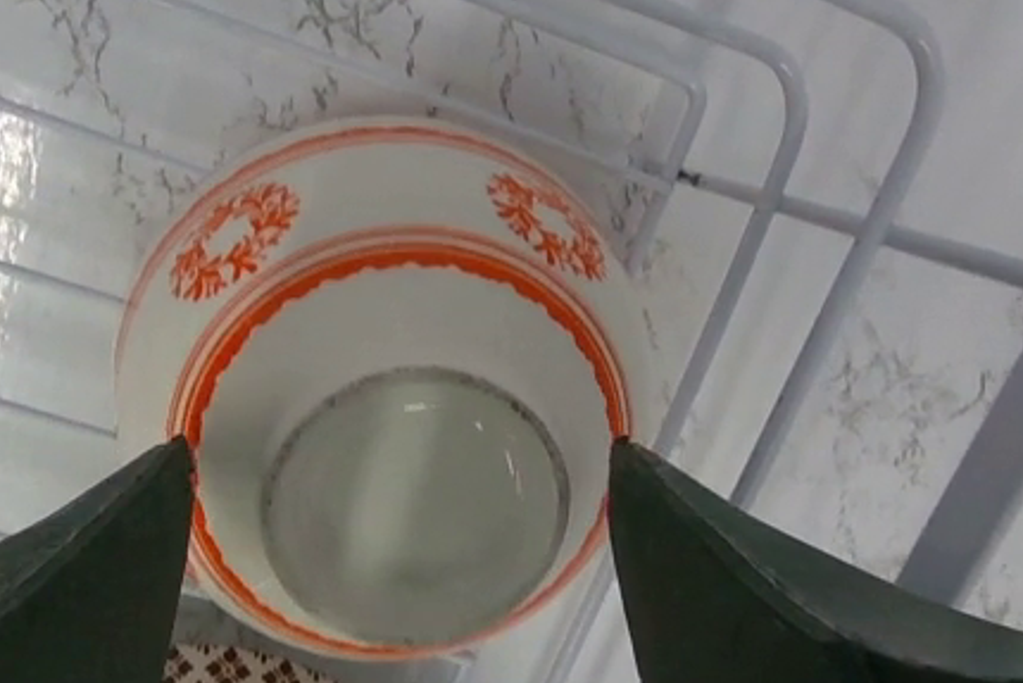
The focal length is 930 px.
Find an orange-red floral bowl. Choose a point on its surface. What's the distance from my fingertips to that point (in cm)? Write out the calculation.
Where the fingertips would meet: pixel (397, 467), depth ≈ 14.9 cm
Orange-red floral bowl: pixel (384, 324), depth ≈ 13.9 cm
Forward = object depth − fingertip depth = 13.9 − 14.9 = -1.0 cm
Right of the fingertips ≈ -0.2 cm
Down from the fingertips ≈ -2.3 cm
Total distance = √(forward² + right² + down²) = √((-1.0)² + (-0.2)² + (-2.3)²) = 2.5 cm
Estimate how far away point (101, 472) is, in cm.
22.5
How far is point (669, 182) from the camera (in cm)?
21.3
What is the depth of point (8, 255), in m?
0.210
